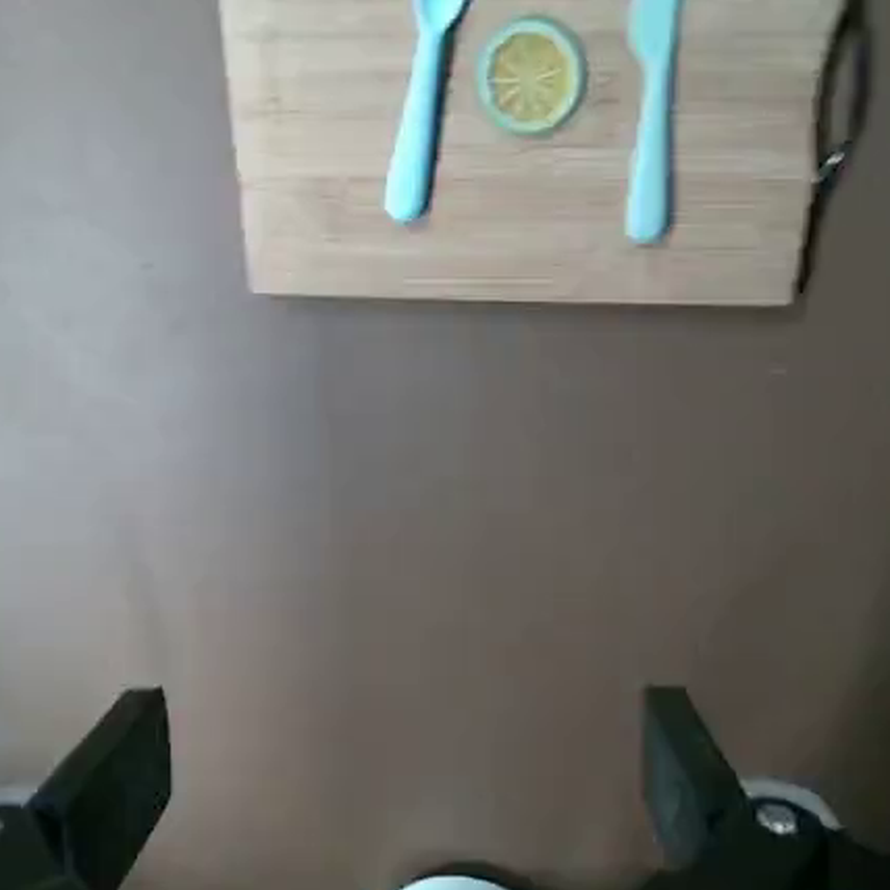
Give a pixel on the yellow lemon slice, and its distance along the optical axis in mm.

column 531, row 73, 444 mm

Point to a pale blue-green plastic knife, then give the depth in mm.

column 653, row 65, 437 mm

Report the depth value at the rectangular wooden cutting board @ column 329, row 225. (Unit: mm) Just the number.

490

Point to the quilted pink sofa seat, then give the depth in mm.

Not in view

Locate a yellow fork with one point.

No yellow fork visible

